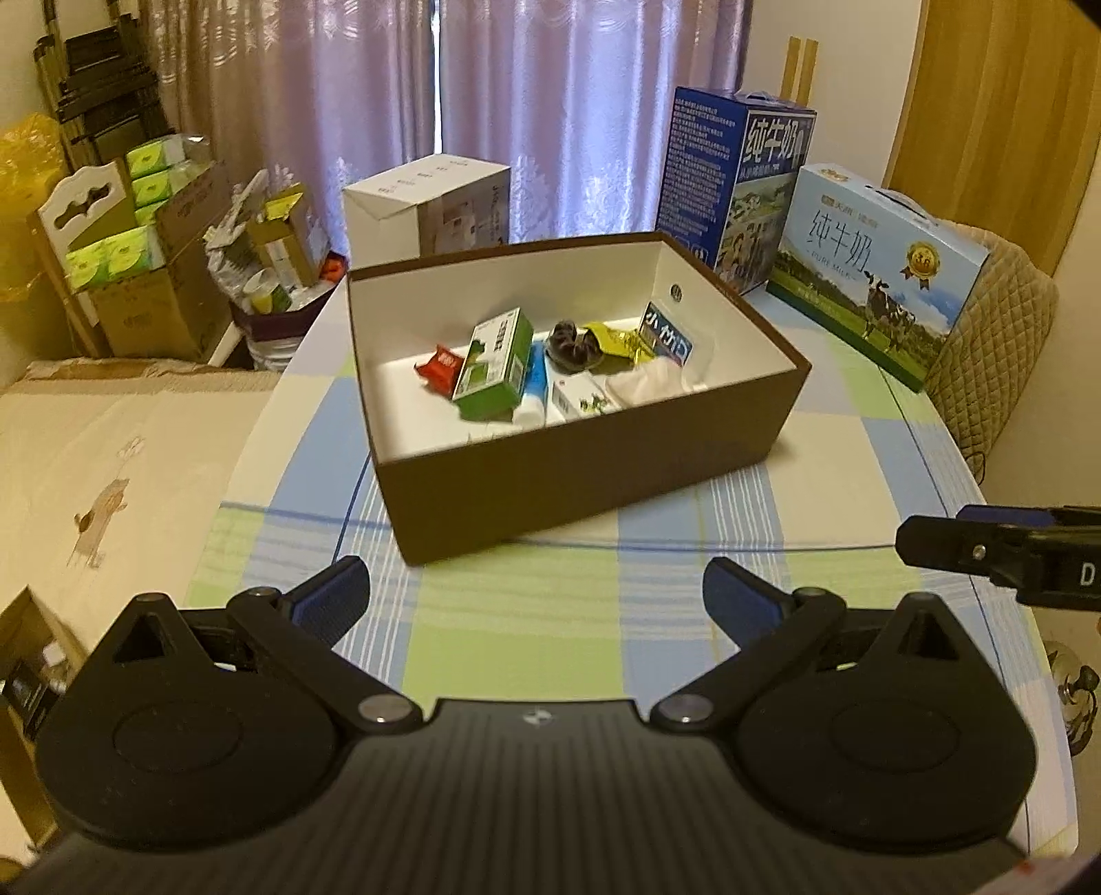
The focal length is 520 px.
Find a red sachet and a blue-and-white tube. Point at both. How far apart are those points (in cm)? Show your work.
Red sachet: pixel (440, 365), depth ~ 49.8 cm
Blue-and-white tube: pixel (532, 393), depth ~ 47.7 cm
Gap in the image plane ~ 9.6 cm
Depth gap = 49.8 - 47.7 = 2.1 cm
Straight-line distance = sqrt(gap in the image plane**2 + depth gap**2) = sqrt(9.6**2 + 2.1**2) = 9.8 cm
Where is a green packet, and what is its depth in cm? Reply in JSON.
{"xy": [491, 365], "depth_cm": 46.7}
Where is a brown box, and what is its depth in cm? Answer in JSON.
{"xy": [585, 476], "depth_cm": 37.1}
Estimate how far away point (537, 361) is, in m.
0.534
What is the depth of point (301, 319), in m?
1.041
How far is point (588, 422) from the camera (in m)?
0.327
